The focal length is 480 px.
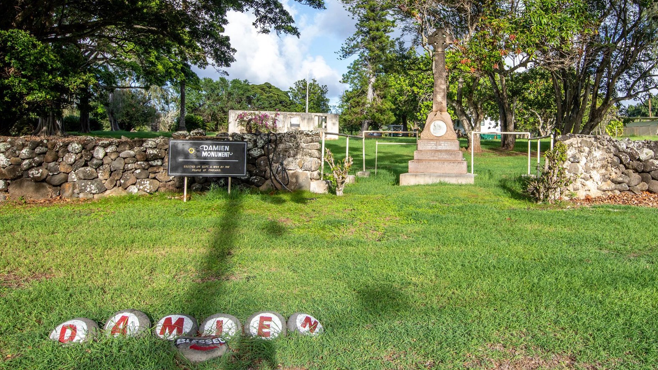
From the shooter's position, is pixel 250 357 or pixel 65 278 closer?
pixel 250 357

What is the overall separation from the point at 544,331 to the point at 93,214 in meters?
6.51

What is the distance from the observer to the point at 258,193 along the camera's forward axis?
972 cm

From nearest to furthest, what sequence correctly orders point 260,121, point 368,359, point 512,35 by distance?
point 368,359 → point 512,35 → point 260,121

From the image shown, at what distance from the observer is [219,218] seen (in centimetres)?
729

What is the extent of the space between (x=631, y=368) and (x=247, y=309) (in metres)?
2.58

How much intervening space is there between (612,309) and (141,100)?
52403mm

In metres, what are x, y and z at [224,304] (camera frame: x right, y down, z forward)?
(-0.83, 0.95, 3.83)

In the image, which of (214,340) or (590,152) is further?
(590,152)

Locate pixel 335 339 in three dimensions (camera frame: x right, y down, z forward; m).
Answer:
(0.04, 1.05, 3.28)

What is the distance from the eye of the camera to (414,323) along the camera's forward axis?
3.52m

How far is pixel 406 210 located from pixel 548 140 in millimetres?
32131

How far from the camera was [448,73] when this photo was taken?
21541mm

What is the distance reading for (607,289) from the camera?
4183 mm

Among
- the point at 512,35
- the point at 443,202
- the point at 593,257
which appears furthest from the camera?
the point at 512,35

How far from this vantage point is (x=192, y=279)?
4.47 meters

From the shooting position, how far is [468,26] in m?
19.6

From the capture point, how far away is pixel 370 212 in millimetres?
7947

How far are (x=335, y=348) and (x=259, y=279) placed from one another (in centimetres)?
146

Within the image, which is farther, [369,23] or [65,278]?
[369,23]

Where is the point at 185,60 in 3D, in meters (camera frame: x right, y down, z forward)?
(-6.23, -5.43, 21.02)

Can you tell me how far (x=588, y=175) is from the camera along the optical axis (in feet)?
32.5

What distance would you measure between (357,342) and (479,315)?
3.36 ft
